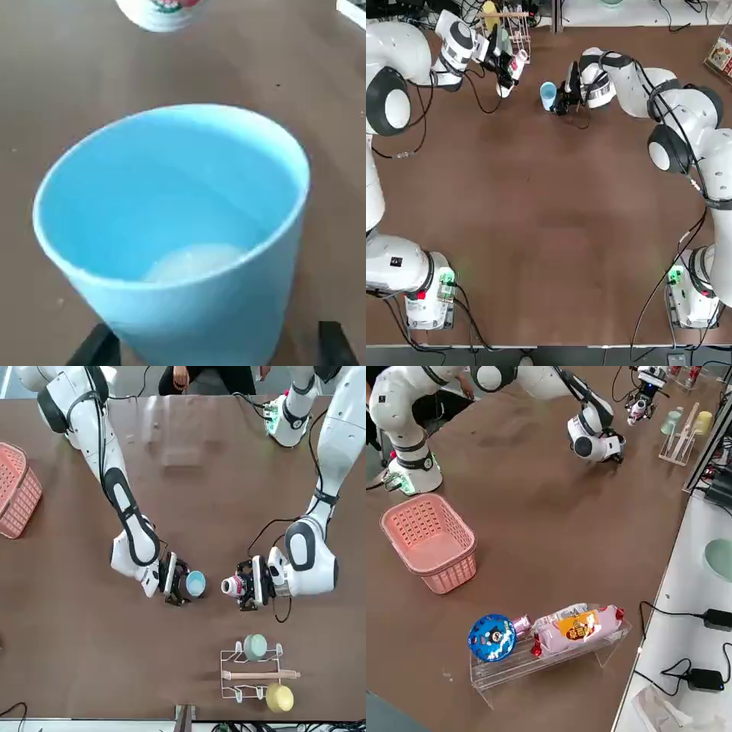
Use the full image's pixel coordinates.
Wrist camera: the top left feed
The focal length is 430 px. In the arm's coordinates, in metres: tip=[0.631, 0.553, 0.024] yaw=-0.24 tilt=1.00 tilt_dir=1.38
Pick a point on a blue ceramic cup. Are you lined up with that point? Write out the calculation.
Blue ceramic cup: pixel (173, 246)
Going straight down, the gripper lands at: (227, 353)
Gap right in the picture ≈ -0.020 m
Gap up in the picture ≈ 0.031 m
Picture right, in the arm's axes = (cos(yaw), sin(yaw)) = (cos(-0.24), sin(-0.24)) = (0.971, -0.238)
Picture up, in the arm's axes = (-sin(yaw), cos(yaw)) = (0.238, 0.971)
Move = gap right × picture right + gap up × picture up = -0.020 × (0.971, -0.238) + 0.031 × (0.238, 0.971) = (-0.012, 0.035) m
New position = tip + move = (0.631, 0.553) + (-0.012, 0.035) = (0.619, 0.588) m
Distance to move = √((-0.012)² + 0.035²) = 0.037 m
Lined up (within 0.02 m)? 0.037 ≥ 0.02, so no
